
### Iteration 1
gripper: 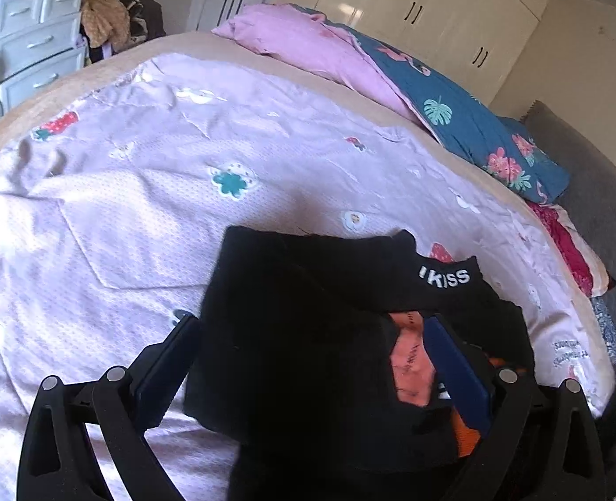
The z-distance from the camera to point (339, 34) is 85.5 centimetres.
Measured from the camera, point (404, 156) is 55.6 centimetres away.
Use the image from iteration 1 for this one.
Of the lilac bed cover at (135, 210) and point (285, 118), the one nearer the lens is the lilac bed cover at (135, 210).

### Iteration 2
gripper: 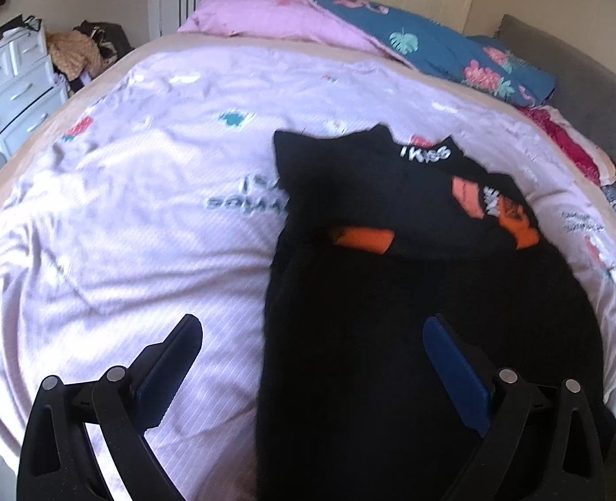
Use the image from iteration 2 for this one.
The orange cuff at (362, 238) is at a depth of 23.5 centimetres.
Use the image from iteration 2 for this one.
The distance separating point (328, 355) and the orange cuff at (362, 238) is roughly 10.9 centimetres.
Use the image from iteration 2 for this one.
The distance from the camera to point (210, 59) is 46.3 centimetres.
